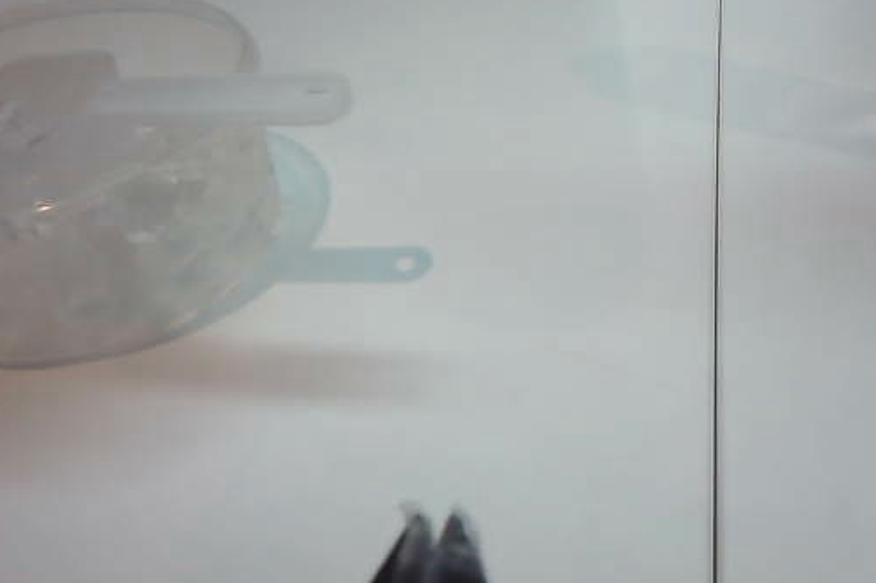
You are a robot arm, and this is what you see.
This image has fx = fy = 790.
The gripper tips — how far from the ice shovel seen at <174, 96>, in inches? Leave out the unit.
8.9

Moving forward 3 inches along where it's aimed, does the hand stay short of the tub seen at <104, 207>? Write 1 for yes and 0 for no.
1

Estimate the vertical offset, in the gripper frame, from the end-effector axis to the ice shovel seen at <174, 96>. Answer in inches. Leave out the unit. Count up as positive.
-1.0

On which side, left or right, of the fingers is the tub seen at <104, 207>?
left

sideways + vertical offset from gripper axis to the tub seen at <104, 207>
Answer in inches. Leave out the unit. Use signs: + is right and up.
-5.0, -1.9

